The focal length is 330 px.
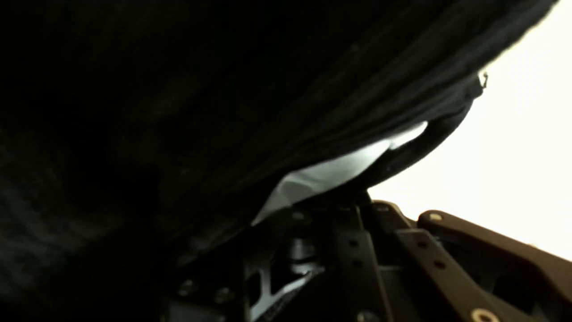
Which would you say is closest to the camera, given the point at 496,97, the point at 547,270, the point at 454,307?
the point at 454,307

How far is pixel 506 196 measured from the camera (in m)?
0.293

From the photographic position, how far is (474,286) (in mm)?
77

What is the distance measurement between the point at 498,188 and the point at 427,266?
239 millimetres

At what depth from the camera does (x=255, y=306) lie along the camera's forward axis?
0.091 meters

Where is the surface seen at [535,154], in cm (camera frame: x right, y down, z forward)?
(20.1, -0.6, 26.4)

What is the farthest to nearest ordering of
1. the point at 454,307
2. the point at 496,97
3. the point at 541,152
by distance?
the point at 541,152, the point at 496,97, the point at 454,307

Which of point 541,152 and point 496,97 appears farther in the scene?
point 541,152

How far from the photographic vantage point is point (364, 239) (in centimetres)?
10.0

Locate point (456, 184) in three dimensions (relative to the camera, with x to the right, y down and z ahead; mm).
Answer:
(133, 18, 257)

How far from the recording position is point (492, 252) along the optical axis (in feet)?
0.336

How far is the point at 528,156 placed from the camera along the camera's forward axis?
0.264 meters

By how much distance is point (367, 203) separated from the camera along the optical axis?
0.443 ft

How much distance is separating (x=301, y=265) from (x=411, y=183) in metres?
0.146

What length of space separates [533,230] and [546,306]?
0.326 meters

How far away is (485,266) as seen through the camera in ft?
0.345

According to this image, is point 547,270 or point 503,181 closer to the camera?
point 547,270

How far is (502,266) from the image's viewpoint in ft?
0.330

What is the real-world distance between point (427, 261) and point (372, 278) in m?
0.019

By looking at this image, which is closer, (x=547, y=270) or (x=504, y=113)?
(x=547, y=270)

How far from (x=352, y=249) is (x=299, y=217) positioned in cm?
2.8

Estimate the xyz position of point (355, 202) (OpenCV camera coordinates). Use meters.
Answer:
(0.029, 0.017, 0.136)

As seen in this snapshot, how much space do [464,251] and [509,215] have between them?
261 mm
